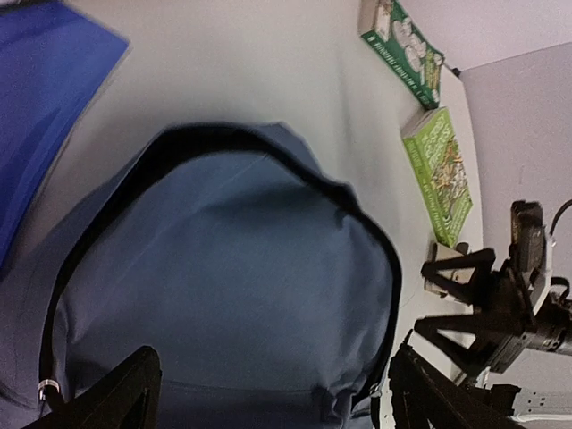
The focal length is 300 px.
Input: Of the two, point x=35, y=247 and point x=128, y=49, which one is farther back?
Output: point x=128, y=49
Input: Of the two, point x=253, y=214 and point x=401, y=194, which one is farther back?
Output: point x=401, y=194
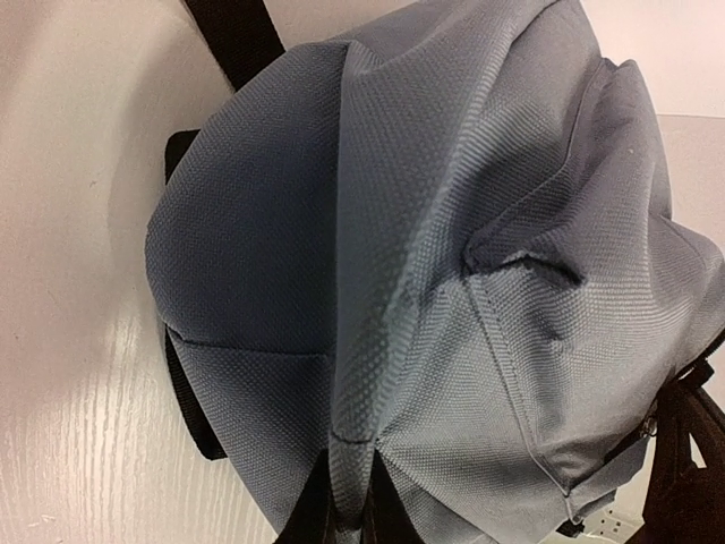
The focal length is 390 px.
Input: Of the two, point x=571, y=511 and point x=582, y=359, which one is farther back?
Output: point x=571, y=511
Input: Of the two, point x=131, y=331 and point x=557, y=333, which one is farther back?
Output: point x=131, y=331
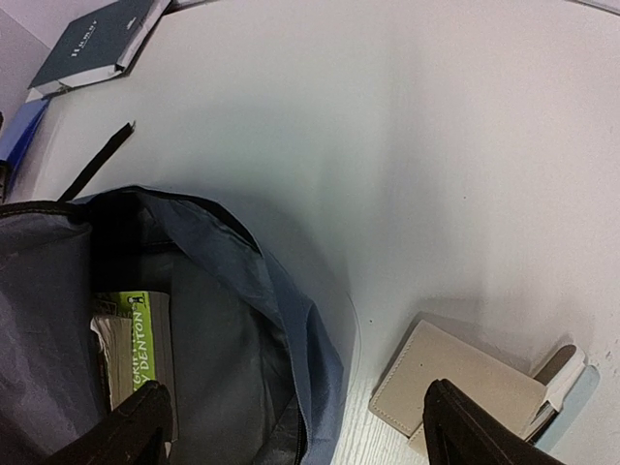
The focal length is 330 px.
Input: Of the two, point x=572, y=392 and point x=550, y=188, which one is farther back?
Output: point x=550, y=188
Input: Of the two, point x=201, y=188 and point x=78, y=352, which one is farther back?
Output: point x=201, y=188
